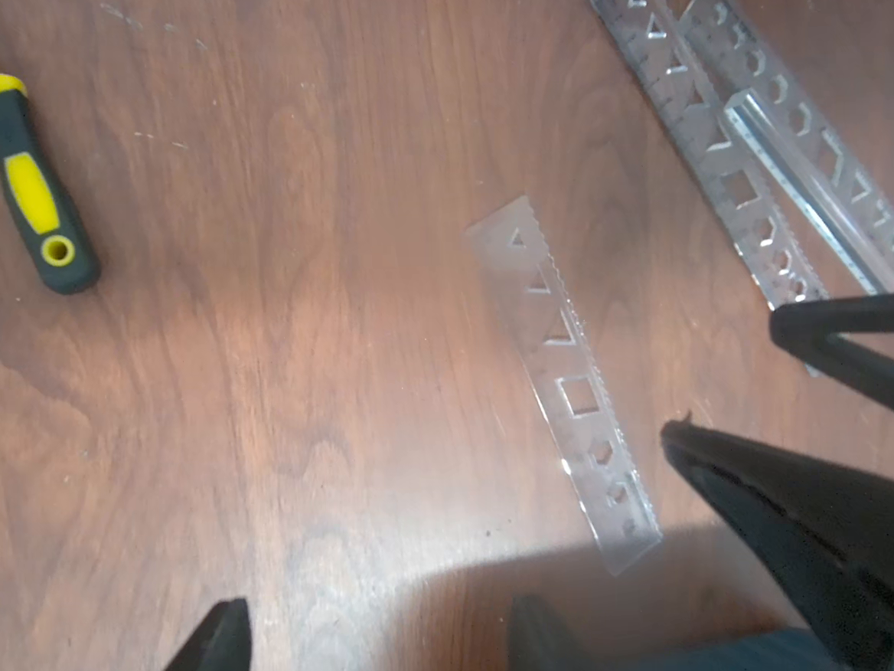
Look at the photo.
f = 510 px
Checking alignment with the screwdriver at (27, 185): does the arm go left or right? Going by the photo, left.
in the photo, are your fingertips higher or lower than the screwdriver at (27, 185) In the photo, the fingertips appear lower than the screwdriver at (27, 185).
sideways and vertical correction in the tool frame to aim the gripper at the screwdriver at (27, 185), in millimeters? You'd move 105 mm to the left and 52 mm up.
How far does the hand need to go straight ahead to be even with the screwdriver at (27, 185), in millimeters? 89 mm ahead.
